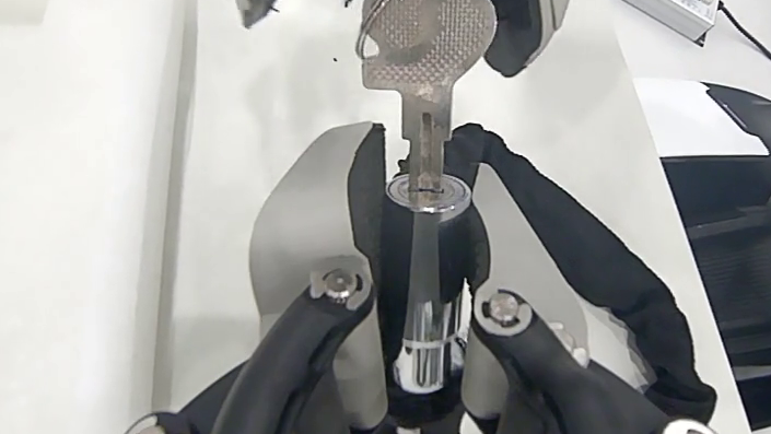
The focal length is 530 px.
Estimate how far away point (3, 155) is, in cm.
17.7
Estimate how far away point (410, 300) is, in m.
0.105
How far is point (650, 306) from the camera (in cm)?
24.2
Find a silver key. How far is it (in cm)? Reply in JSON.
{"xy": [428, 33], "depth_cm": 9.6}
